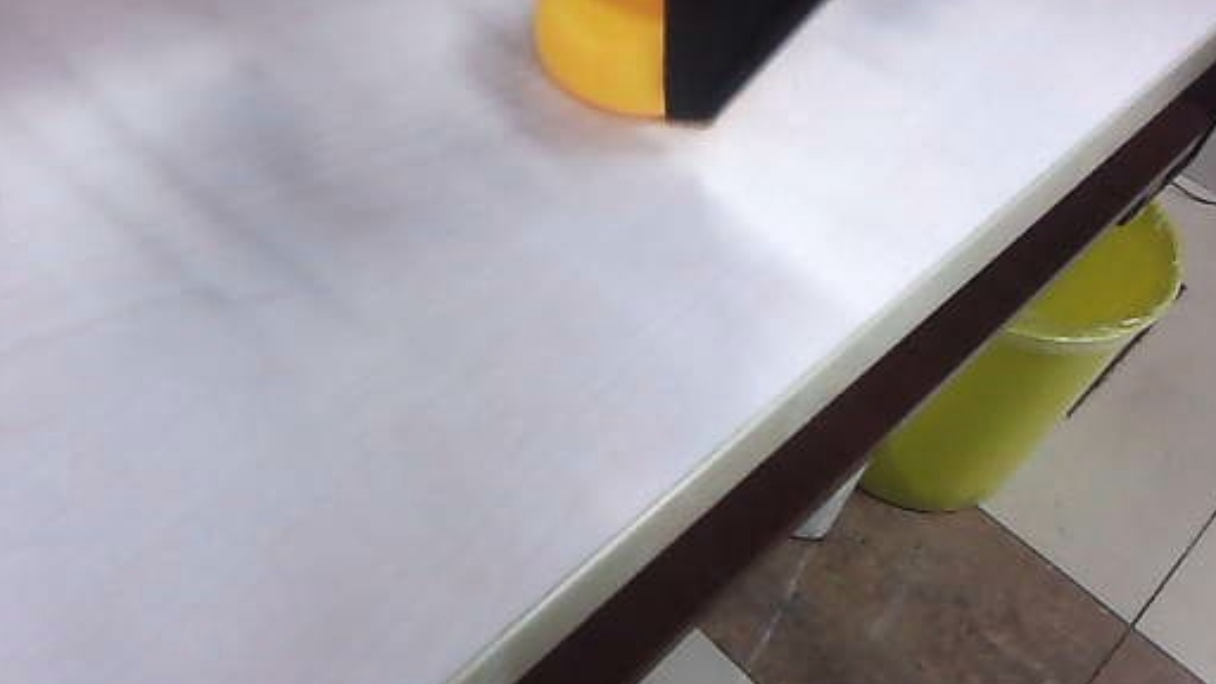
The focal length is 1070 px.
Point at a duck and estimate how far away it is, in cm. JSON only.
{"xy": [599, 39], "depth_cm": 24.3}
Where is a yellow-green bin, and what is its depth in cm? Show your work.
Position in the image: (1034, 366)
Edge pixels: (899, 505), (1178, 240)
Apparent size = √((1178 - 899)² + (505 - 240)²) = 385 px
Real size ≈ 32.9 cm
Depth = focal length × real size / apparent size = 1070 × 32.9 / 385 = 91.4 cm
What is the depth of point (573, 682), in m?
0.205
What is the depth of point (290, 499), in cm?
18.4
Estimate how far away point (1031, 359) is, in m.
0.847
